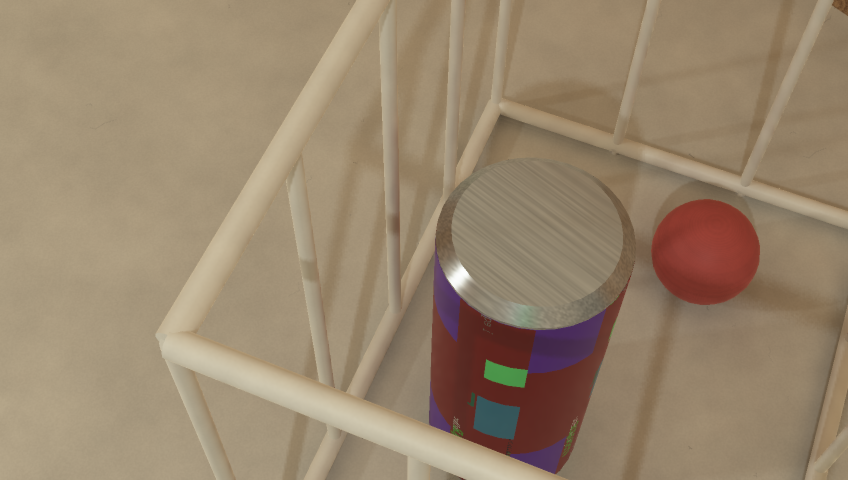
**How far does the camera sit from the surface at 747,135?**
48.0 cm

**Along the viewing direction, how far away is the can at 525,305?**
28.5 cm

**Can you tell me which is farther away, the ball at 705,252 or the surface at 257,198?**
the ball at 705,252

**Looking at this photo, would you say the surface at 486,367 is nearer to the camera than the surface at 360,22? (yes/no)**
no

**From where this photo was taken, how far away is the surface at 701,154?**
47.5 cm

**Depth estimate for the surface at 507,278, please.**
28.9 cm

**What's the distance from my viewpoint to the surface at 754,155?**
44.1 cm

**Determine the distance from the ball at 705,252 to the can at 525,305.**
14.5 cm

